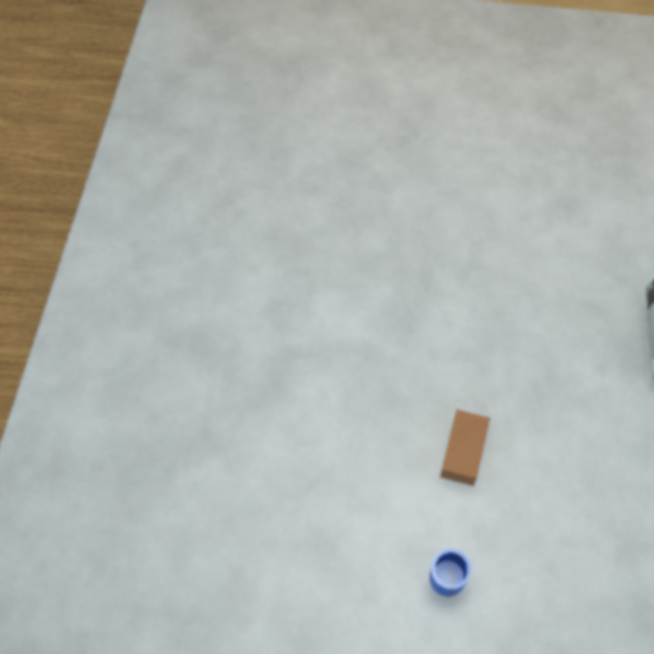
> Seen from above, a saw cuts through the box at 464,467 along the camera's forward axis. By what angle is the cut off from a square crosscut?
73°
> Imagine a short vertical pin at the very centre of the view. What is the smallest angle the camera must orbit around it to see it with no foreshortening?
61°
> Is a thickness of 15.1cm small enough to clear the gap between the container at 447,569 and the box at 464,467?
no
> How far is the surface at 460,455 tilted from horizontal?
0°
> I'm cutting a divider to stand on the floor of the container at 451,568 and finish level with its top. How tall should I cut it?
3.6cm
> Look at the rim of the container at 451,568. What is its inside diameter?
3.2cm
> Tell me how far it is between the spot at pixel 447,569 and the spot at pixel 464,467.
10.3cm
